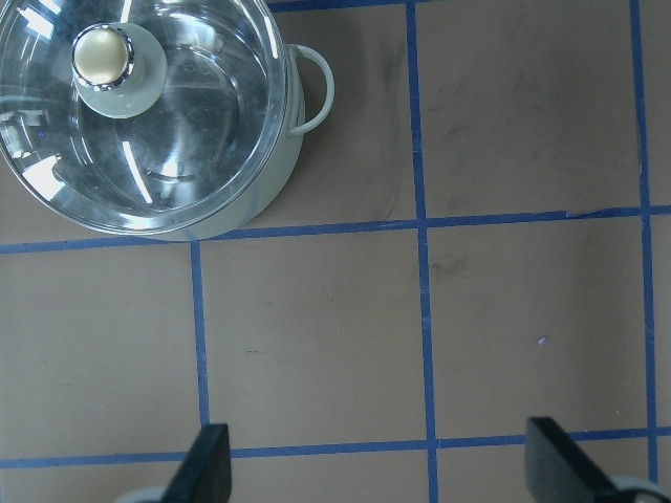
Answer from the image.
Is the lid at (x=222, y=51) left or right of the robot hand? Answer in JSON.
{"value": "left"}
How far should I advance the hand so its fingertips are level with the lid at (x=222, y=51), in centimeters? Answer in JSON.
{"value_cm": 31.2}
